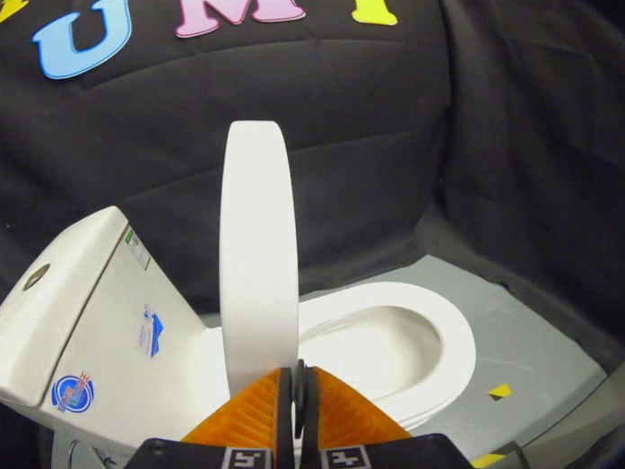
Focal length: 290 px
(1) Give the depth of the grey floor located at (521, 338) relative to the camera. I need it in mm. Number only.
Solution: 719
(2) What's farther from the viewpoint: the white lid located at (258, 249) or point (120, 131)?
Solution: point (120, 131)
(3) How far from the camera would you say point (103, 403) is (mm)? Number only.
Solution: 169
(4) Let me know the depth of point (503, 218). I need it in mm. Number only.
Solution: 902
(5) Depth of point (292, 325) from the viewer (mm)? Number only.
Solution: 124
